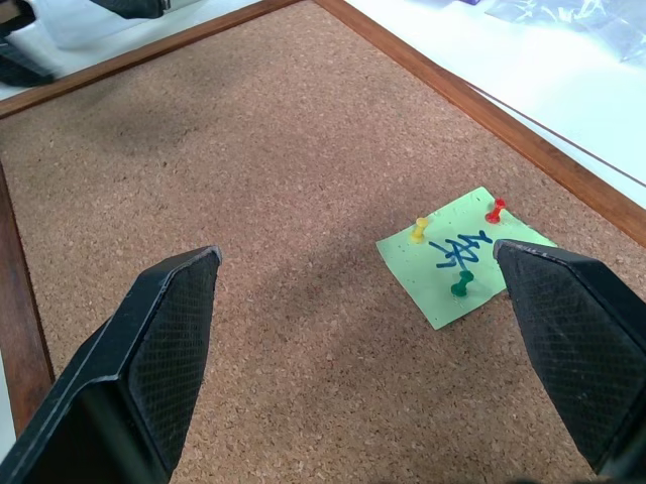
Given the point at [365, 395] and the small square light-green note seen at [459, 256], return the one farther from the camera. small square light-green note seen at [459, 256]
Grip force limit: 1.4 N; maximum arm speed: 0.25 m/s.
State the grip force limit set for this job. 1.4 N
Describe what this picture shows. A wood-framed cork board lies on a white surface, with a light-green note with blue writing on it and yellow, red and green push pins in the note, between two dark gripper fingers.
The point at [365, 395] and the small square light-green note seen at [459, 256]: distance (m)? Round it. 0.08
